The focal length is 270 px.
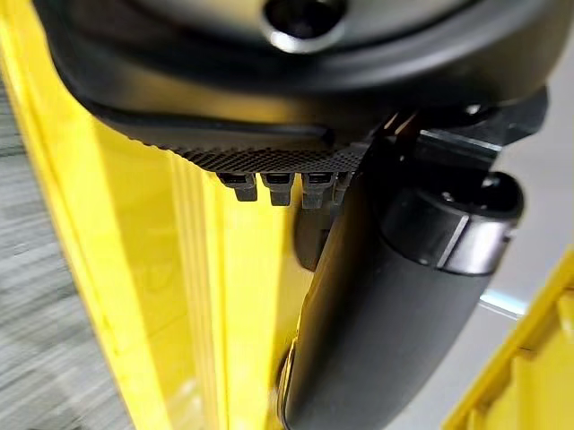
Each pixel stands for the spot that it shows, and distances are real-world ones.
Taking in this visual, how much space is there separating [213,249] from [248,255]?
0.169ft

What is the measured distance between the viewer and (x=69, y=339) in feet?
2.267

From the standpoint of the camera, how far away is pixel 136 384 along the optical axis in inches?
27.28

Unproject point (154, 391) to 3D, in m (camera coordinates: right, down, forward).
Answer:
(-0.397, 0.458, 0.749)

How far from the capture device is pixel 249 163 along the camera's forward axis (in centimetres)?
9.2

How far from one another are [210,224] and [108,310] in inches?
19.85

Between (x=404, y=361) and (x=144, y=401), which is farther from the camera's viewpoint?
(x=144, y=401)

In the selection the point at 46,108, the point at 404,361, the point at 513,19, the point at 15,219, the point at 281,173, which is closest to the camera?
the point at 513,19

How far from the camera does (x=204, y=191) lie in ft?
0.699

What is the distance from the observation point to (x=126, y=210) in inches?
20.81

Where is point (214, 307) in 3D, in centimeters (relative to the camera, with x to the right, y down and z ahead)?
(-8.6, 8.5, 27.8)

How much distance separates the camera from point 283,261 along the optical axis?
35.2 centimetres

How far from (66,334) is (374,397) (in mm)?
895

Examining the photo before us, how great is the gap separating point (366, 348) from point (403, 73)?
53 mm

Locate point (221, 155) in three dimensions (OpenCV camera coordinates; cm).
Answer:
(-2.2, -2.0, 7.9)

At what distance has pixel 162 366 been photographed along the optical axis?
74.7 cm

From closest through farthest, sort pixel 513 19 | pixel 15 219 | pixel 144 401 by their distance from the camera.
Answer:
pixel 513 19, pixel 15 219, pixel 144 401

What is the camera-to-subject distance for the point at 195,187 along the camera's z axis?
21.7cm

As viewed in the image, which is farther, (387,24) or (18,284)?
(18,284)

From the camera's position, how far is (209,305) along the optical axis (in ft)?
0.913

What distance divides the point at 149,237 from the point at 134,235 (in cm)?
3.4

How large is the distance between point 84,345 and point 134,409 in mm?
218

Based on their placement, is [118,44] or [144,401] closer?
[118,44]
